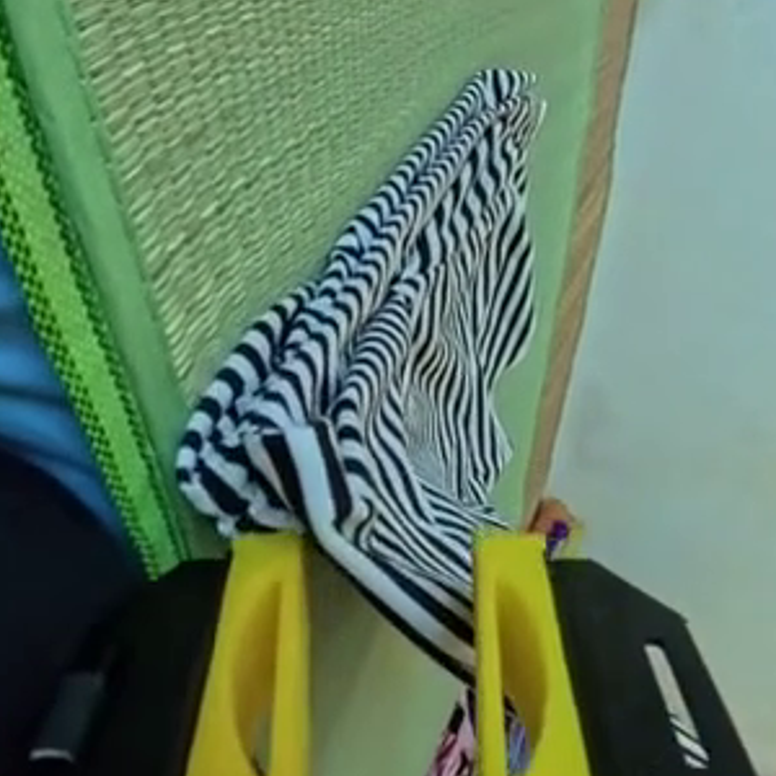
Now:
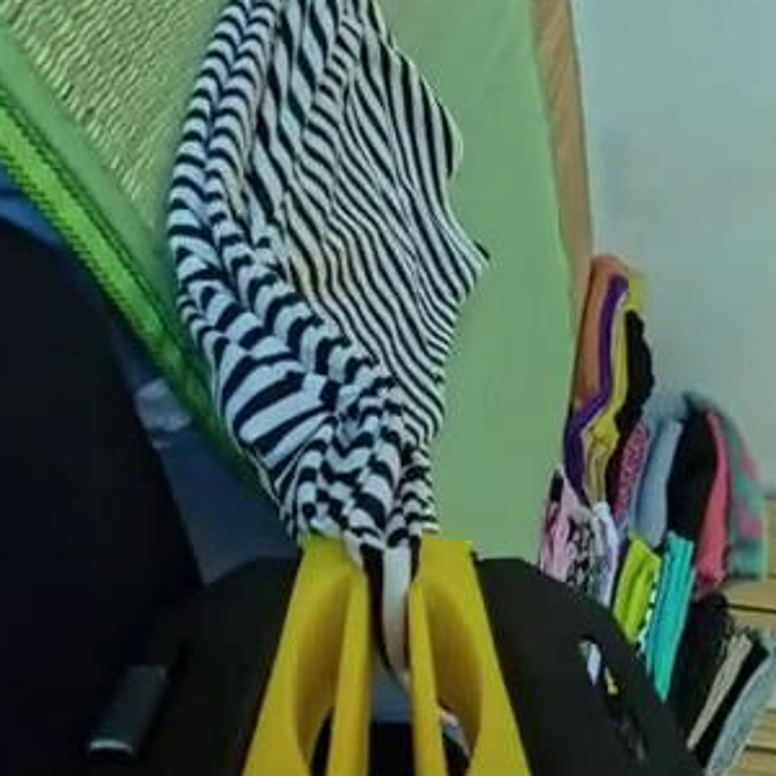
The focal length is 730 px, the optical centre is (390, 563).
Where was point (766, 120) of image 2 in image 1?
[741, 414]
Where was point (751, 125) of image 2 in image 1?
[726, 415]
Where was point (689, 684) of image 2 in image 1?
out of view
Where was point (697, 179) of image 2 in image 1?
[660, 452]
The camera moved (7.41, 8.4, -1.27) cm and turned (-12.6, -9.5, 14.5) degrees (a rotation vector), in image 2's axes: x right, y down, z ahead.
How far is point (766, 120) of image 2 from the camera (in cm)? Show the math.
Same point in image 1: (741, 414)
Lens distortion: too large to triangulate
Depth: about 129.7 cm
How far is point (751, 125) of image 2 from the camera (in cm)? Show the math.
Same point in image 1: (726, 415)
Lens distortion: too large to triangulate
Depth: about 132.3 cm
